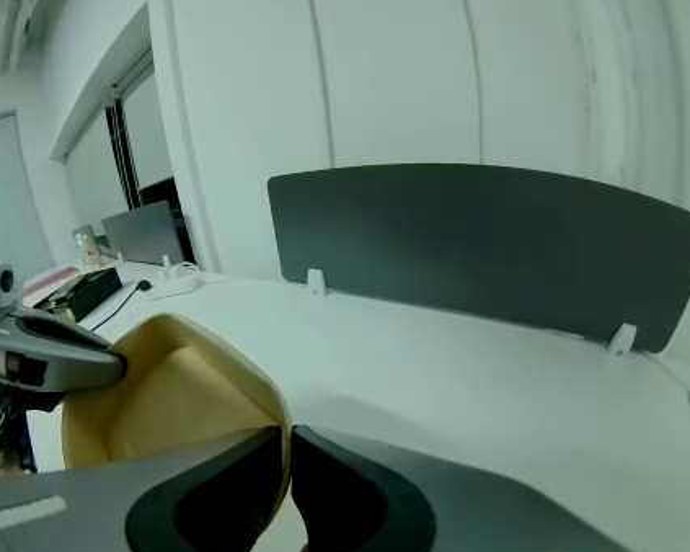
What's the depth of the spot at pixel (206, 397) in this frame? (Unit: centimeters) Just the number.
13.1
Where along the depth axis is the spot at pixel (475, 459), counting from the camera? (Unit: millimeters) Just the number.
212
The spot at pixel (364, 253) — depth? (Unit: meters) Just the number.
0.469
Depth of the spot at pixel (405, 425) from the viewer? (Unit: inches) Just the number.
10.0
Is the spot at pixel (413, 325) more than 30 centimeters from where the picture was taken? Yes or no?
Yes
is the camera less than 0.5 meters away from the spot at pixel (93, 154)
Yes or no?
No
